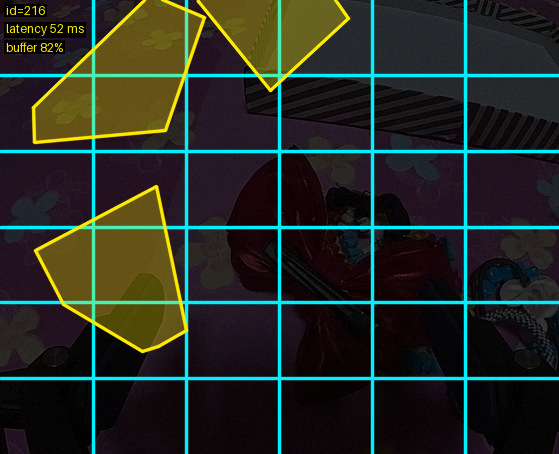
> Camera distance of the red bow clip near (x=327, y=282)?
0.147 metres
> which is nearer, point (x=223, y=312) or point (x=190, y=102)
point (x=223, y=312)
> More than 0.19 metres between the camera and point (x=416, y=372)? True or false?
false
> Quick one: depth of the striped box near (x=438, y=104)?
0.214 metres
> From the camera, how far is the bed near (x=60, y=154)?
0.227 metres
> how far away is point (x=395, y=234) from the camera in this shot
0.176 metres
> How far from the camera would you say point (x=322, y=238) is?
0.156 metres
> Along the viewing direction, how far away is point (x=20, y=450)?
0.124 metres
